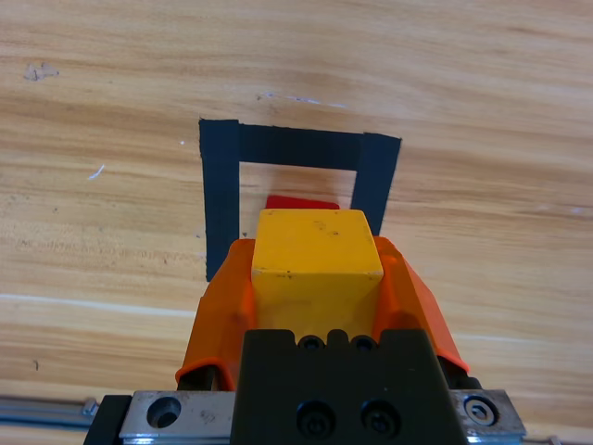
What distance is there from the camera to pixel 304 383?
2.79 inches

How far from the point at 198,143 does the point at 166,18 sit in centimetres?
5.7

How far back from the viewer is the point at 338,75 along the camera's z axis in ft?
0.556

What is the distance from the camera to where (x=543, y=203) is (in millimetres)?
198

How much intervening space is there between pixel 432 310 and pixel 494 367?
8.17 inches

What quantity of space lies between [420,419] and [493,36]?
0.543 ft

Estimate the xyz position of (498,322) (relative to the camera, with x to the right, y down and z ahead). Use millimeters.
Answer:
(136, 62, 242)

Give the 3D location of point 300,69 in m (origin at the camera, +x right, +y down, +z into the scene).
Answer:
(0.002, -0.075, 0.169)

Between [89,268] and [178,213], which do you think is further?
[89,268]

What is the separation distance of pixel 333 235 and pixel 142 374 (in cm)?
23.0

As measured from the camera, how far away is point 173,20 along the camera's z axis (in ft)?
0.526

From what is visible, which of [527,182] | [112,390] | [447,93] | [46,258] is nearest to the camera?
[447,93]

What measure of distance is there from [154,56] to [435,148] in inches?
5.66

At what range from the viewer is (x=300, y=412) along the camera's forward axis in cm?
6.7

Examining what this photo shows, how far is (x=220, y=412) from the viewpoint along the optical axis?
76 mm

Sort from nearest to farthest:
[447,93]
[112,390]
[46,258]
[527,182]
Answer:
[447,93]
[527,182]
[46,258]
[112,390]

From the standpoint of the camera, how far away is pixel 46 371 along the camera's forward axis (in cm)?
28.4

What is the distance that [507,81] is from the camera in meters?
0.168

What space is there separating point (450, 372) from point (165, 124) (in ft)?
0.547

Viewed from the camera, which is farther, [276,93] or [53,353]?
[53,353]

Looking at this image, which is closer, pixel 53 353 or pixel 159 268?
pixel 159 268

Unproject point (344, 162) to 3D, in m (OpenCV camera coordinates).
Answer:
(0.025, -0.035, 0.191)

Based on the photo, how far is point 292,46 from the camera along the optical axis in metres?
0.164
